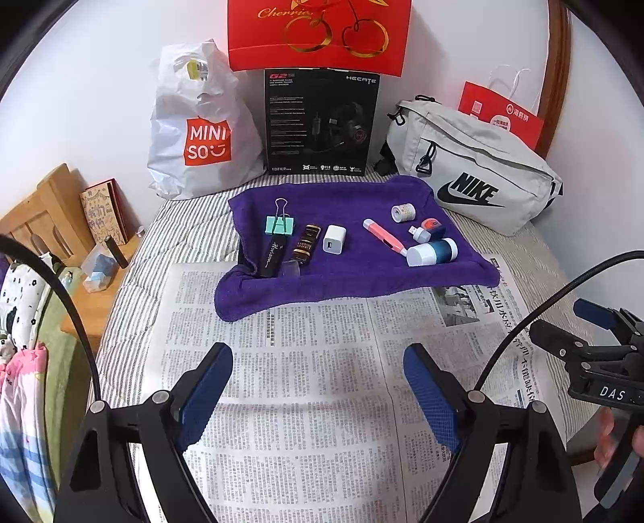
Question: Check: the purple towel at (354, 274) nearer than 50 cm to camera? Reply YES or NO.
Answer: YES.

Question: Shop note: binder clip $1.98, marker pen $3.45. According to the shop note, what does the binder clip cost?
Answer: $1.98

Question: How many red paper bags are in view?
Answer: Two red bags

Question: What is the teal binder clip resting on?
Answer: The teal binder clip is resting on a purple cloth.

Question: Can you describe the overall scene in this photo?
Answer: A striped surface is partly covered with printed sheets and a purple cloth holding several small items, with bags and a black box standing behind it. Black gripper jaws with blue pads reach in from the bottom, and part of a bed shows on the left.

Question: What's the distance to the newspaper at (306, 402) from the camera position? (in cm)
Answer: 22.0

